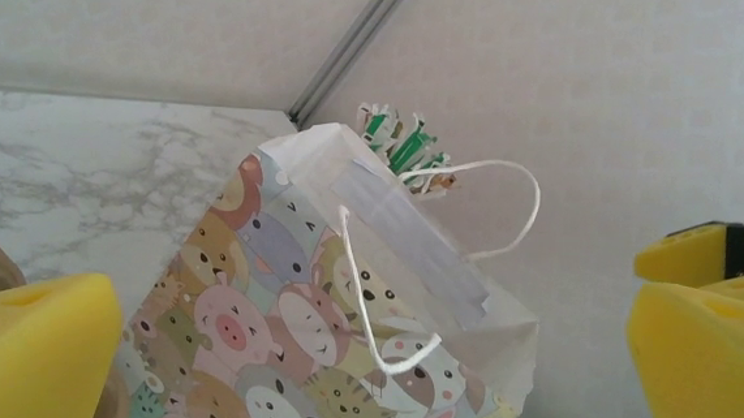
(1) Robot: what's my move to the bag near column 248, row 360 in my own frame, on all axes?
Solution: 3 inches left / 8 inches down / 6 inches forward
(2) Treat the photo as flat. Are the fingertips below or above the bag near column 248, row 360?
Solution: above
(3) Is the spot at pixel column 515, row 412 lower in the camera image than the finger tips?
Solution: yes
